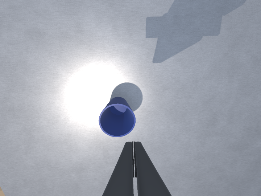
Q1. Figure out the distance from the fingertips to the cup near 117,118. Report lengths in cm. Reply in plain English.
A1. roughly 18.9 cm

